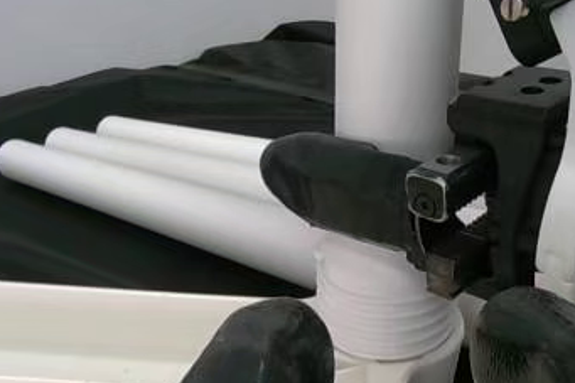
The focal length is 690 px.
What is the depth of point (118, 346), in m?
0.24
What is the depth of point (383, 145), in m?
0.20
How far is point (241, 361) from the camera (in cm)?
7.5
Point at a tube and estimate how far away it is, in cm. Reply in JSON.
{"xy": [258, 235], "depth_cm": 29.7}
